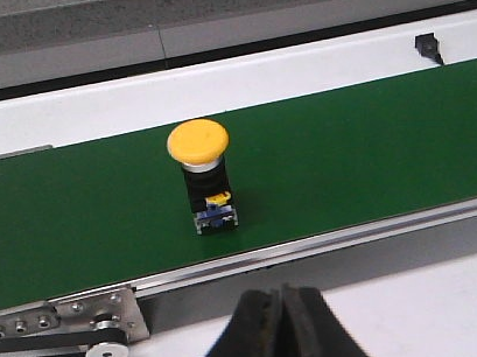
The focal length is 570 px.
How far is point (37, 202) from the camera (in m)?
0.429
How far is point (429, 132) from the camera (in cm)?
44.7
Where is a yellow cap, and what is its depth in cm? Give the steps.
Location: (197, 140)
Edges: (167, 141), (228, 141)
Size in pixels = 228 - 167 = 61 px
Actual size ~ 3.7 cm
Depth = focal length * actual size / size in pixels = 570 * 3.7 / 61 = 34.6 cm
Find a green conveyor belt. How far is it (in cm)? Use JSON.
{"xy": [57, 222], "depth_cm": 41.5}
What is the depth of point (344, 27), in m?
0.671
